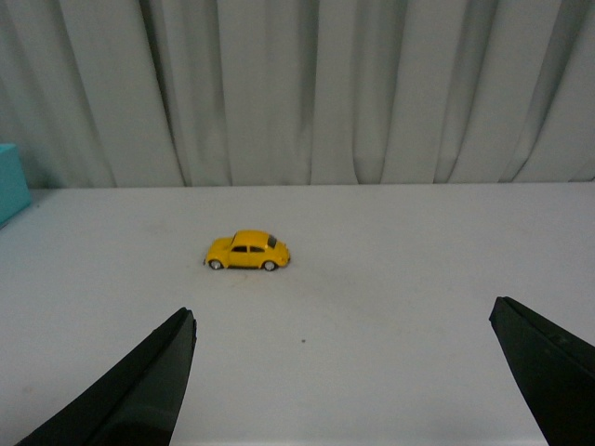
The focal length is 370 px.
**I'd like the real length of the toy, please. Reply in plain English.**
Probably 0.106m.

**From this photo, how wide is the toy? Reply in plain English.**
Approximately 0.050m.

